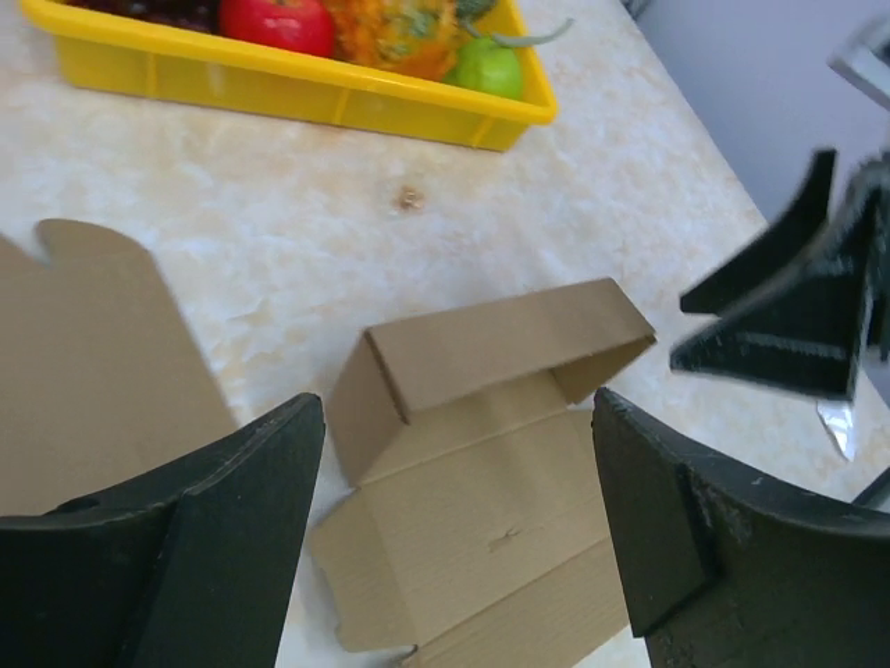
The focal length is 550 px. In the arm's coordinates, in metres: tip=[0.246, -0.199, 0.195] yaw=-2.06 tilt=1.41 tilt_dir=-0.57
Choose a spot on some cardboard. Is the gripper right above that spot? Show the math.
Cardboard: at (467, 550)
Spot straight below the gripper: (307, 522)
Error right in the image ~ 0.098 m
Error up in the image ~ -0.007 m
Image right, in the arm's axes = (cos(yaw), sin(yaw)) = (cos(-2.06), sin(-2.06)) = (-0.470, -0.883)
Image up, in the arm's axes = (-sin(yaw), cos(yaw)) = (0.883, -0.470)
Move = error right * image right + error up * image up = 0.098 * (-0.470, -0.883) + (-0.007) * (0.883, -0.470) = (-0.052, -0.083) m
New position = tip + move = (0.246, -0.199) + (-0.052, -0.083) = (0.194, -0.282) m
Length of the move = sqrt((-0.052)**2 + (-0.083)**2) = 0.098 m
Lined up (within 0.02 m)? 0.098 >= 0.02, so no
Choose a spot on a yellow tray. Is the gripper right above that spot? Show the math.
Yellow tray: at (116, 54)
Spot straight below the gripper: (307, 522)
Error right in the image ~ -0.159 m
Error up in the image ~ 0.243 m
Image right, in the arm's axes = (cos(yaw), sin(yaw)) = (cos(-2.06), sin(-2.06)) = (-0.470, -0.883)
Image up, in the arm's axes = (-sin(yaw), cos(yaw)) = (0.883, -0.470)
Move = error right * image right + error up * image up = -0.159 * (-0.470, -0.883) + 0.243 * (0.883, -0.470) = (0.289, 0.026) m
New position = tip + move = (0.246, -0.199) + (0.289, 0.026) = (0.535, -0.173) m
Length of the move = sqrt(0.289**2 + 0.026**2) = 0.290 m
Lined up (within 0.02 m)? 0.290 >= 0.02, so no
